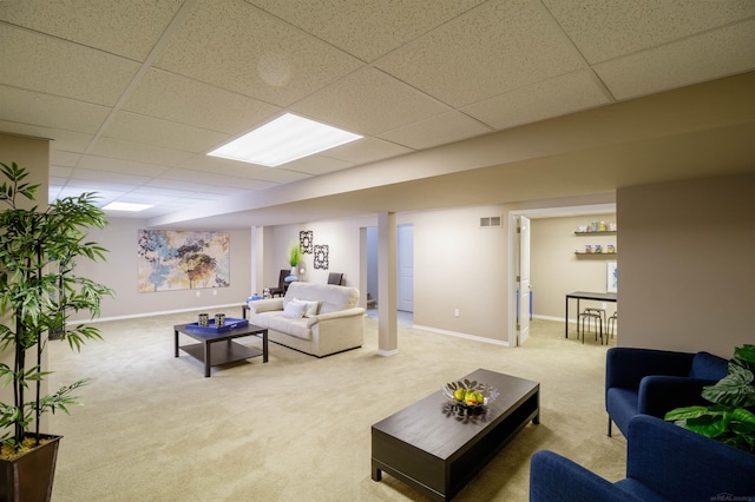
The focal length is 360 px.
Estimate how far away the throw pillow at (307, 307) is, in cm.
565.2
